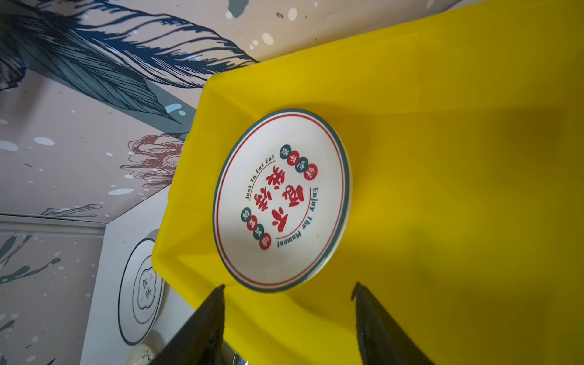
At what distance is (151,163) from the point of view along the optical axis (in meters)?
0.438

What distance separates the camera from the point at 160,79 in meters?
0.279

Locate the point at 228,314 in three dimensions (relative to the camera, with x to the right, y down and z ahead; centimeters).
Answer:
(-5.5, 11.1, 18.0)

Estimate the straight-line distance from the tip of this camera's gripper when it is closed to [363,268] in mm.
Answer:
135

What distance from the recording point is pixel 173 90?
296 millimetres

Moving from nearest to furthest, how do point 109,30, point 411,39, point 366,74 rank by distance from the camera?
point 411,39
point 366,74
point 109,30

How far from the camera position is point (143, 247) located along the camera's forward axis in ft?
1.476

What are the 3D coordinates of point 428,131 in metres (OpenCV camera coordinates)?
(0.134, -0.044, 0.200)

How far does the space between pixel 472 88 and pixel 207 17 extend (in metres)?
0.261

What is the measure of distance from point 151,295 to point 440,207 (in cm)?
50.1

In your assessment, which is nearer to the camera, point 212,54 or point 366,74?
point 366,74

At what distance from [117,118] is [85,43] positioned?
0.118m

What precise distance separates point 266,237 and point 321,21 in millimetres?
248

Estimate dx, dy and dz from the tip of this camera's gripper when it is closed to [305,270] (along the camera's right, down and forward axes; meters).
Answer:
(0.014, 0.029, 0.097)

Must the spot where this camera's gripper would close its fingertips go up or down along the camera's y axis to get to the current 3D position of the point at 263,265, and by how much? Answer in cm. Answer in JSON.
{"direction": "down", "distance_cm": 4.1}

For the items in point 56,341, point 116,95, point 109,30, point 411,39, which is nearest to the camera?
point 411,39

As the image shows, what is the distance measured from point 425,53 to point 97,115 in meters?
0.429

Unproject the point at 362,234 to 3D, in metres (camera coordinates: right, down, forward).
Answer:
(0.074, 0.053, 0.212)

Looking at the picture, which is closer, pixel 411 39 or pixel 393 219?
pixel 411 39

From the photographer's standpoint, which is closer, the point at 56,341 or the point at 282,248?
the point at 282,248

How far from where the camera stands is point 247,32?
0.242 meters

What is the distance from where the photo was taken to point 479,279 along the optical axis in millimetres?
157

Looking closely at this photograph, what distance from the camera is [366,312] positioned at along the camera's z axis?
0.079 m

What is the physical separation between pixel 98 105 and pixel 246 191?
0.819 ft

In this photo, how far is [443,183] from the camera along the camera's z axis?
0.605ft

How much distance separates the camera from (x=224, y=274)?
0.817 ft

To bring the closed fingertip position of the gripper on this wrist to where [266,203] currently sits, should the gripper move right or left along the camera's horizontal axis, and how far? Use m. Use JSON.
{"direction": "left", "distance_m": 0.031}
